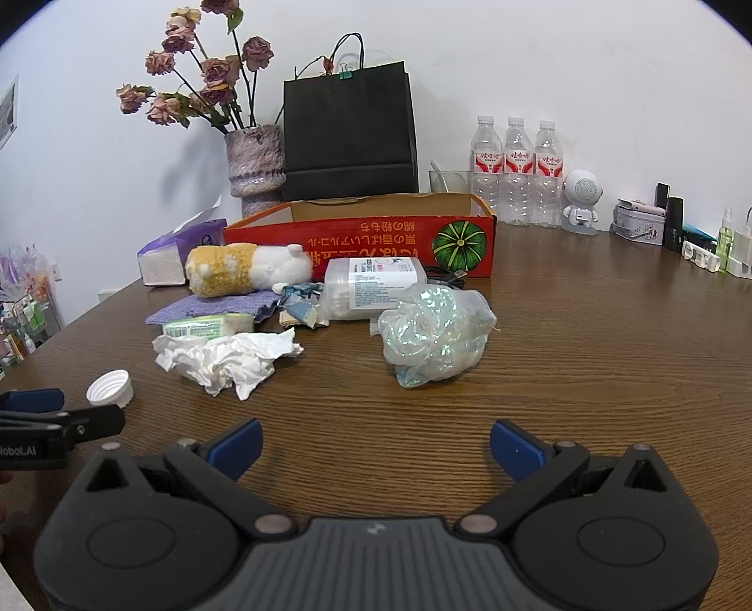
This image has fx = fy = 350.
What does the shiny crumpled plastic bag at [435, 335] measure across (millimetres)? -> 74 mm
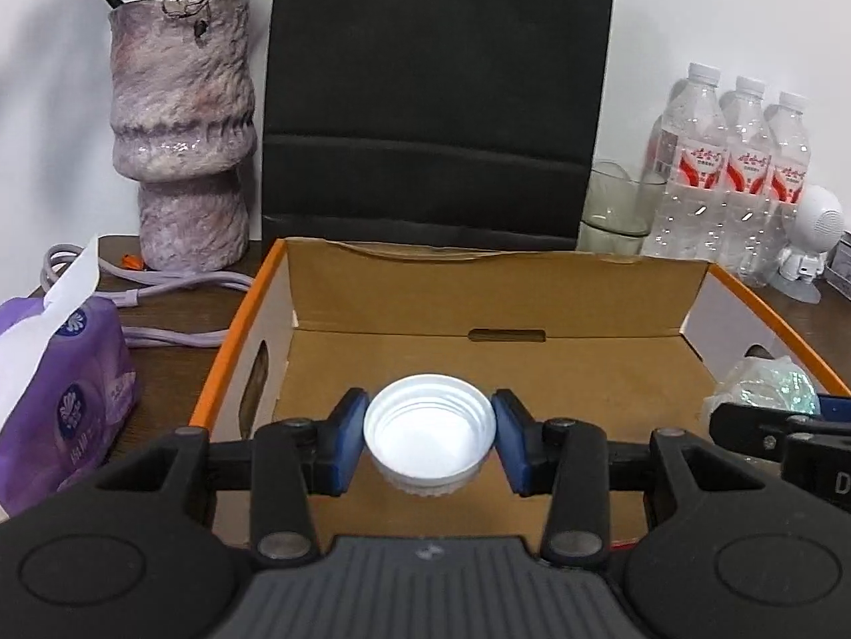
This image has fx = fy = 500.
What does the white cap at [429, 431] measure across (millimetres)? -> 36 mm
